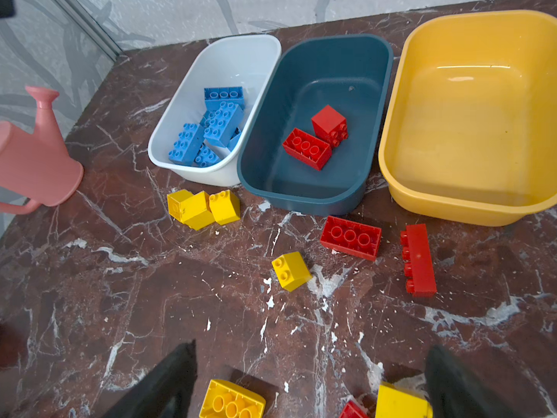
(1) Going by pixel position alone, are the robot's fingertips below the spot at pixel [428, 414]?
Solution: No.
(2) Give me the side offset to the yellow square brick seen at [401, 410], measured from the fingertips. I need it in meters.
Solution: 0.076 meters to the right, more or less.
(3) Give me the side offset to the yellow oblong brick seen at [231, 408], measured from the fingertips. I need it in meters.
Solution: 0.077 meters to the left, more or less.
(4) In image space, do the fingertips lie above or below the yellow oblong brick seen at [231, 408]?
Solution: The fingertips appear above the yellow oblong brick seen at [231, 408] in the picture.
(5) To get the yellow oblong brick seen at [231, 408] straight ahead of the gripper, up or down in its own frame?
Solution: Shift down.
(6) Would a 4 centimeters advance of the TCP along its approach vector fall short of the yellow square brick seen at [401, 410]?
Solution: yes
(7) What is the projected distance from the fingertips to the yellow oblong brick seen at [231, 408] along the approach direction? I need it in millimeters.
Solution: About 85 millimeters, forward only.
